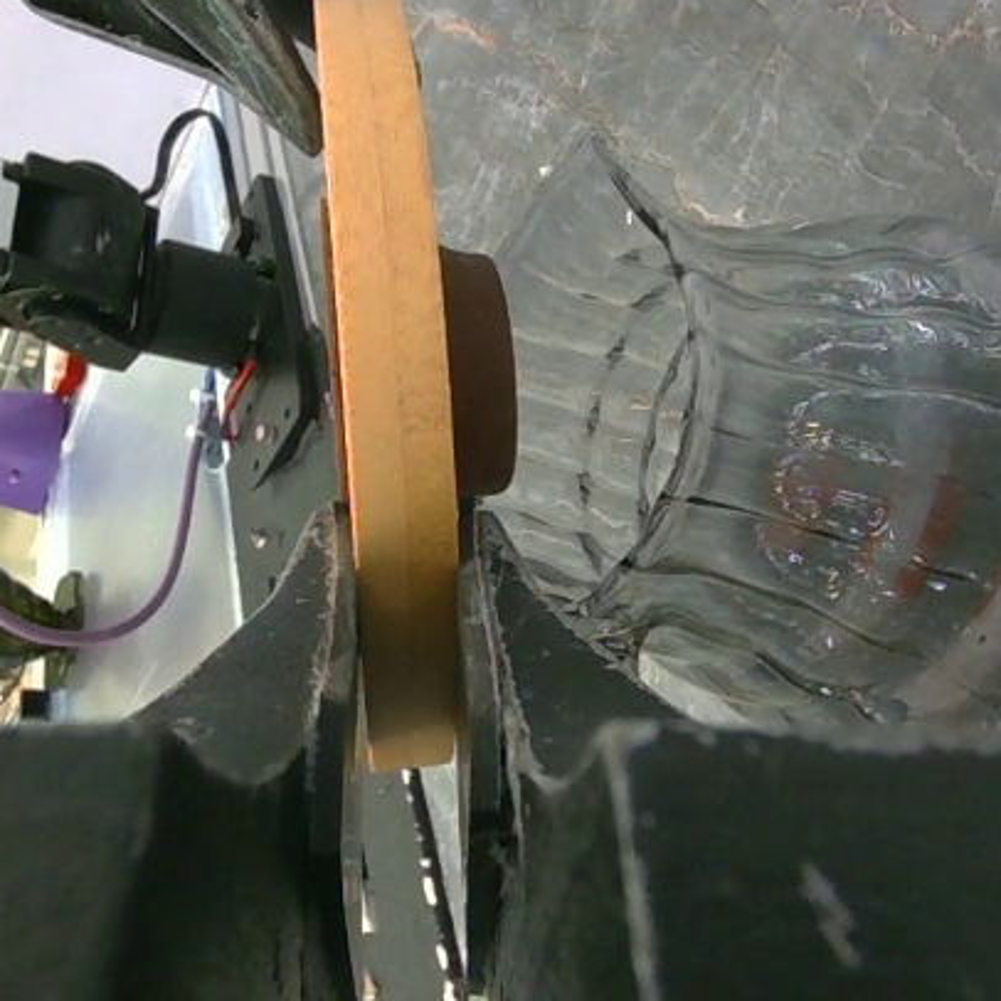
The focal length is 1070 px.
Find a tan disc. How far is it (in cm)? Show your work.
Position in the image: (385, 316)
Edge pixels: (338, 383), (447, 375)
Span in the image = √((447 − 338)² + (383 − 375)²) = 109 px
Actual span ≈ 1.2 cm
Depth = focal length × actual span / span in the image = 1070 × 1.2 / 109 = 11.8 cm
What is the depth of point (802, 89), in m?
0.276
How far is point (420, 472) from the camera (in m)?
0.117
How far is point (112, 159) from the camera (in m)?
0.849
